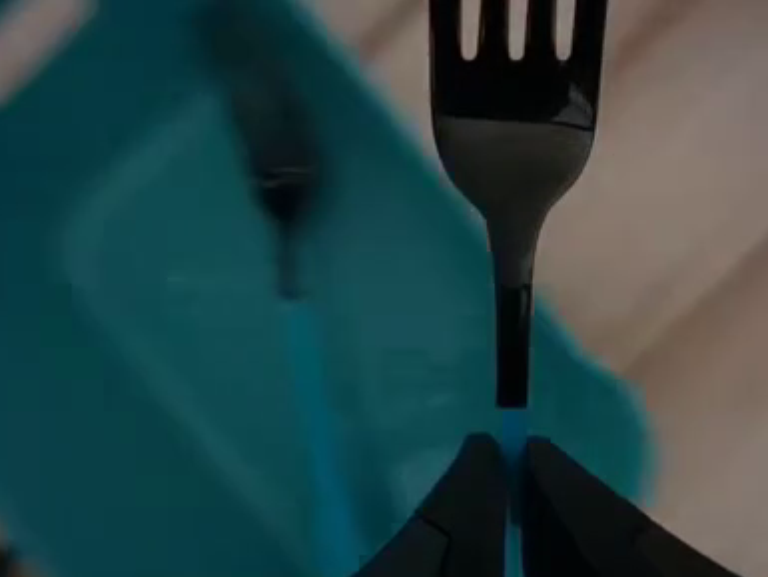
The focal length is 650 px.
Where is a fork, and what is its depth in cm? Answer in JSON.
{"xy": [515, 106], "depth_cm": 9.4}
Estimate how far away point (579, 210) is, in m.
0.223
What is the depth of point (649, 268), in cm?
22.3
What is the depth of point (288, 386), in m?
0.229
